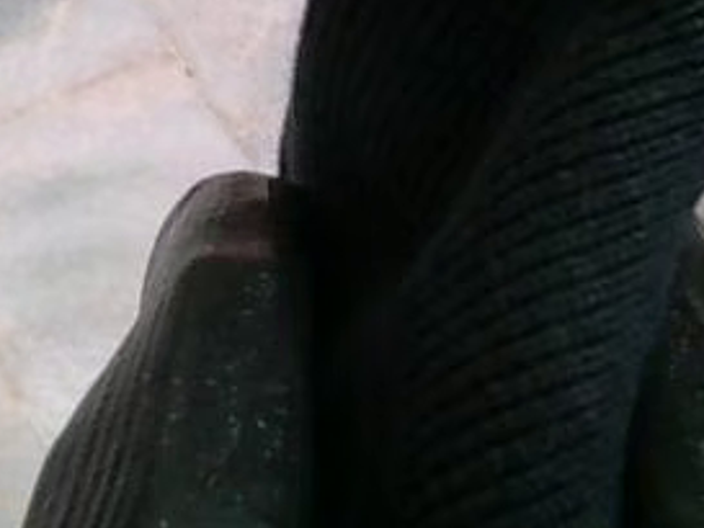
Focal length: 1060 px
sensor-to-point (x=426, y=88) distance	2.5 in.
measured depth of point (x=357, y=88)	2.7 in.
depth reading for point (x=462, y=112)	2.5 in.
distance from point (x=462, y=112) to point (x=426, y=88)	0.1 in.
